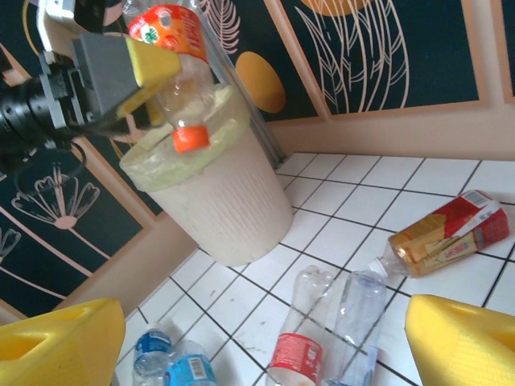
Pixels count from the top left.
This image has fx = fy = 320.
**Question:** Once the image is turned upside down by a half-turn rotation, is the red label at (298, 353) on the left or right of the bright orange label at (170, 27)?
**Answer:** left

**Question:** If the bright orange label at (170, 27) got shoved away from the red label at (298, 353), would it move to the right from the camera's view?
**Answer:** no

